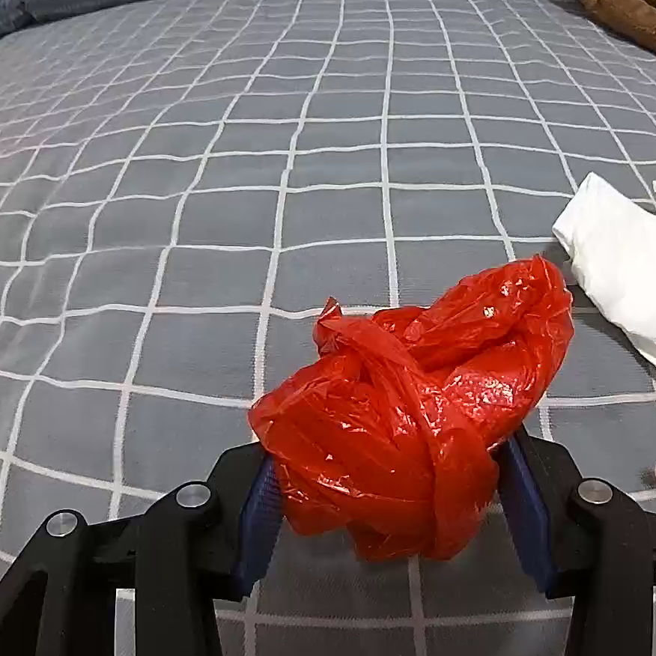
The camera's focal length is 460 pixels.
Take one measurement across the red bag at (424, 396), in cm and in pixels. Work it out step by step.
Actual span ≈ 4.8 cm
Edges: (314, 341), (505, 437)
Span in pixels = sqrt((505 - 314)^2 + (437 - 341)^2) = 214 px
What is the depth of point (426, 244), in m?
0.194
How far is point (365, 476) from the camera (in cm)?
8.5
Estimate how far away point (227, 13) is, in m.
0.429
